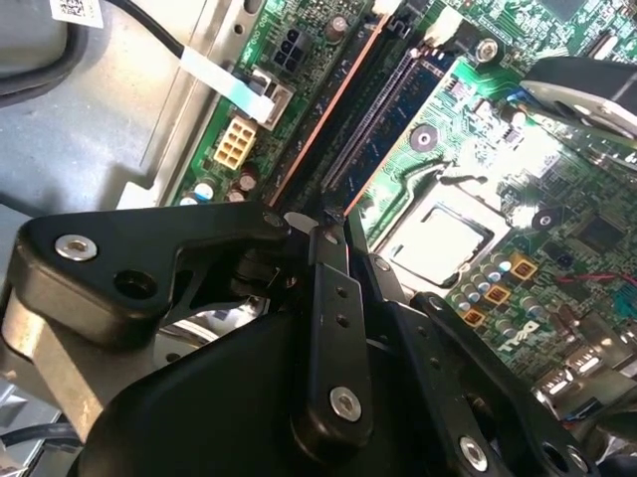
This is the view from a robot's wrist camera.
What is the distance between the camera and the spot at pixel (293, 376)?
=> 73 mm
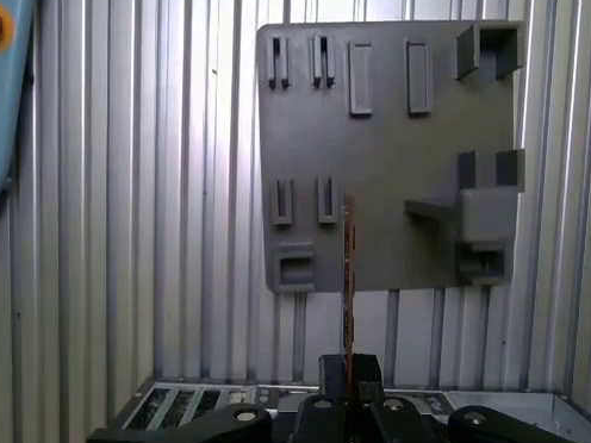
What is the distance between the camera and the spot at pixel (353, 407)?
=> 133 mm
